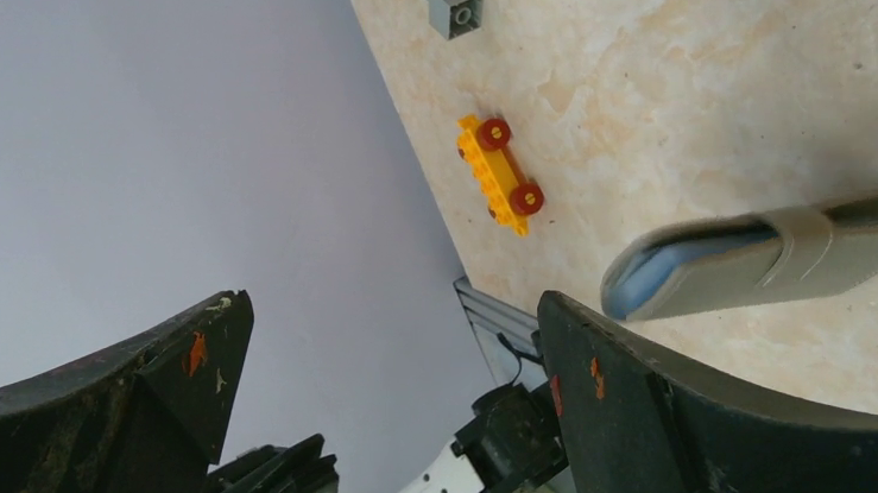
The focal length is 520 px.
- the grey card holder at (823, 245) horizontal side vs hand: Right
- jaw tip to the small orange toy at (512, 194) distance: 32.1 cm
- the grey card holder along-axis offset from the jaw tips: 3.5 cm
